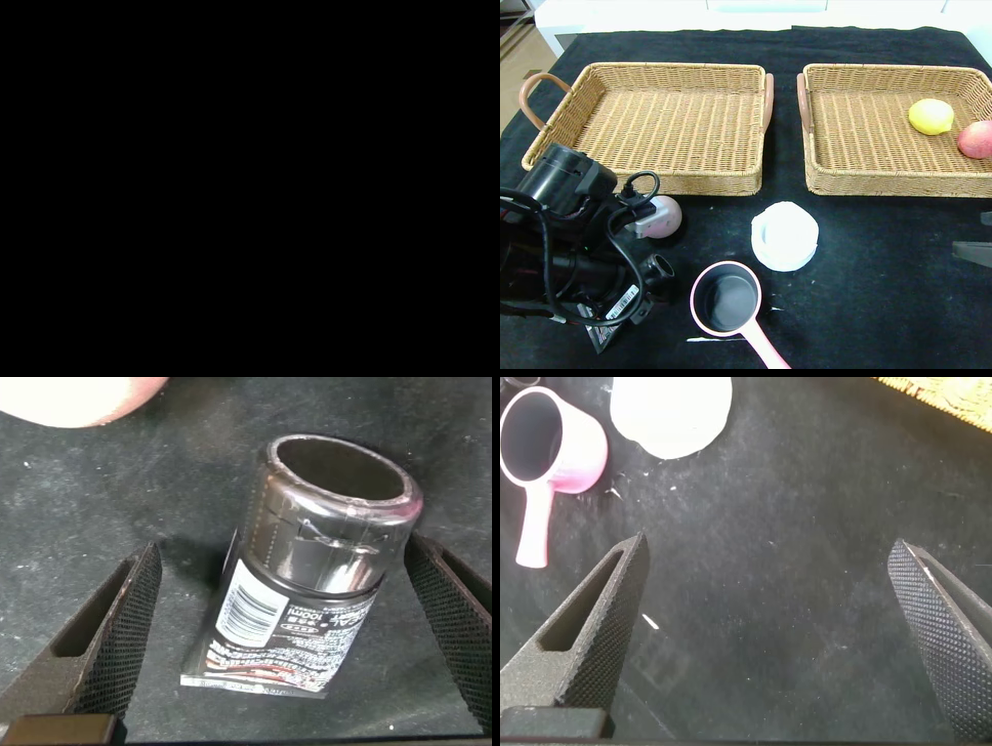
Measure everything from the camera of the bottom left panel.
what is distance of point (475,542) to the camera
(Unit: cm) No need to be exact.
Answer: 13cm.
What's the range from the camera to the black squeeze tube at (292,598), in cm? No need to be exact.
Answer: 9cm.
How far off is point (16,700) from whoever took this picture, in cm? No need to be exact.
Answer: 7cm.
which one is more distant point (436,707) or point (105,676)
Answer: Point (436,707).
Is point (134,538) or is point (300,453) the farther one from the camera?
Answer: Point (134,538).
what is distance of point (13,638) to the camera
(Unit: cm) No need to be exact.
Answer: 16cm.
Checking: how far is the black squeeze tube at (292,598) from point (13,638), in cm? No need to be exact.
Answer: 14cm.
